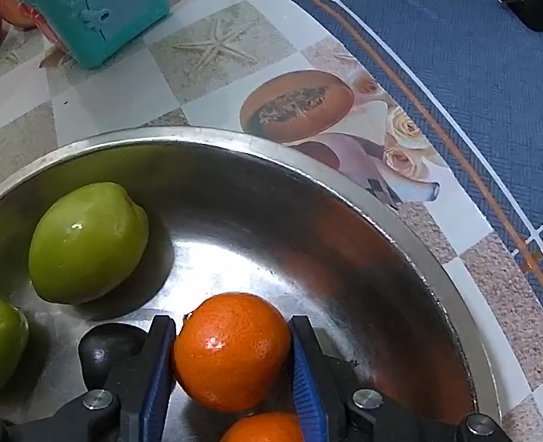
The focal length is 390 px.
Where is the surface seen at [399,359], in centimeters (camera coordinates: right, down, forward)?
(4.1, 4.2, 11.1)

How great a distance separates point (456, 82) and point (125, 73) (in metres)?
0.175

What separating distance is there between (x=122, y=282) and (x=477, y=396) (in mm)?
130

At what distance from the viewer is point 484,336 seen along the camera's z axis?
120 millimetres

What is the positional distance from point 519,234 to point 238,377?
122 millimetres

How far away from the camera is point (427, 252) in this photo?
10.4 cm

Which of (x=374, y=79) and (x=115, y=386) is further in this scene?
(x=374, y=79)

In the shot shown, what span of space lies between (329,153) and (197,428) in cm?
11.7

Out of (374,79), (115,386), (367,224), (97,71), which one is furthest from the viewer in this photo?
(97,71)

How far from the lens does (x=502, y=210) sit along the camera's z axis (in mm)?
140

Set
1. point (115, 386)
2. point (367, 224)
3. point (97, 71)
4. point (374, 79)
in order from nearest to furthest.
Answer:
point (115, 386)
point (367, 224)
point (374, 79)
point (97, 71)

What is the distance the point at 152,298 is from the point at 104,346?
0.102 ft

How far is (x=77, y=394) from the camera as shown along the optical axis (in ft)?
0.417

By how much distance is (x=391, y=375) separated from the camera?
113 mm

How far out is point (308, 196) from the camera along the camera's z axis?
119 millimetres

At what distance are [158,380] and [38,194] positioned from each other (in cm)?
9.6

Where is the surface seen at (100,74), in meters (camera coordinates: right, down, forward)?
(-0.096, -0.085, 0.196)

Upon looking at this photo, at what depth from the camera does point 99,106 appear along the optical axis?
0.607 ft

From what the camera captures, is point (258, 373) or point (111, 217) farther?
point (111, 217)

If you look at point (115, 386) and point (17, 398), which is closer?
point (115, 386)

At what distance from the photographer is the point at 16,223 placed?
0.442ft

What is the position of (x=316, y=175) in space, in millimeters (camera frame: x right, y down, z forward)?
(14, -14, 117)

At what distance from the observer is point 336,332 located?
12.6cm
